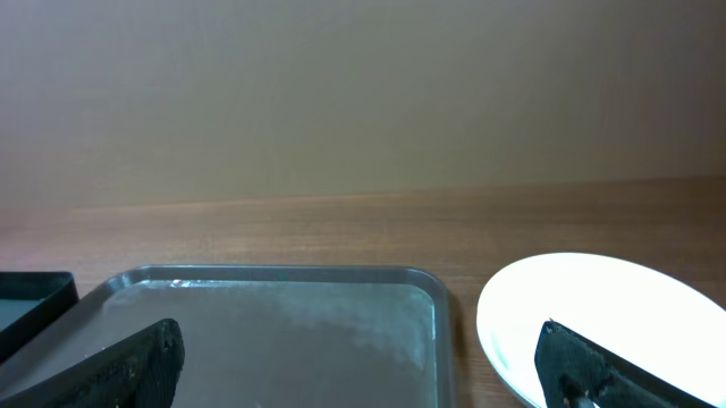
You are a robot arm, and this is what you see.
How far must the jaws travel forward to reach the level of the tray at (309, 336) (centimetres)?
about 19.0 centimetres
How far should the hand move laterally to line up with the tray at (309, 336) (centimetres)?
left: 4.9 centimetres
